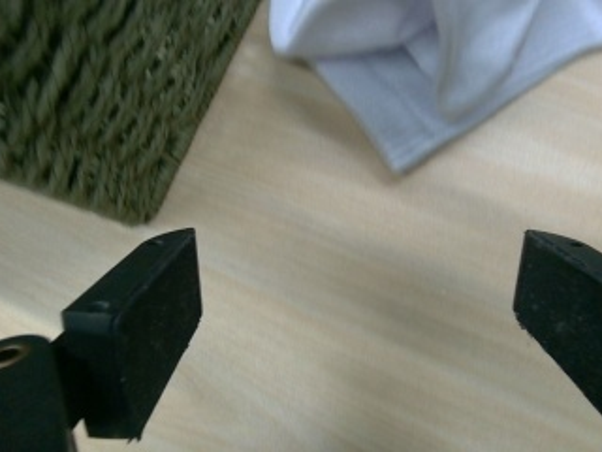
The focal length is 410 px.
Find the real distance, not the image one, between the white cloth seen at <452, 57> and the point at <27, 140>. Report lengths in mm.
127 mm

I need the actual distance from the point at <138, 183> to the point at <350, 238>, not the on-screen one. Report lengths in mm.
82 mm

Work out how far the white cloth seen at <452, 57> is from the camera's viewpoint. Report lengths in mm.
130 mm

